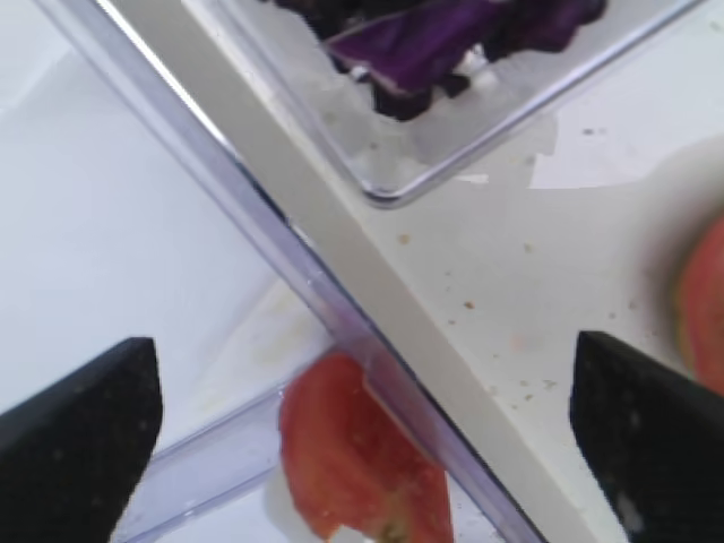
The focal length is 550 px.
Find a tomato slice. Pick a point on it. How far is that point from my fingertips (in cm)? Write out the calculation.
Where the fingertips would meet: at (368, 373), depth: about 12.1 cm
Tomato slice: at (358, 475), depth: about 16.4 cm
Forward = object depth - fingertip depth = 16.4 - 12.1 = 4.3 cm
Right of the fingertips: about -0.3 cm
Down from the fingertips: about 4.0 cm
Distance = sqrt(forward^2 + right^2 + down^2) = sqrt(4.3^2 + (-0.3)^2 + 4.0^2) = 5.9 cm
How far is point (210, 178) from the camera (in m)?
0.179
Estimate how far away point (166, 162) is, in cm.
17.8
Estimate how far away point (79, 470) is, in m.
0.090
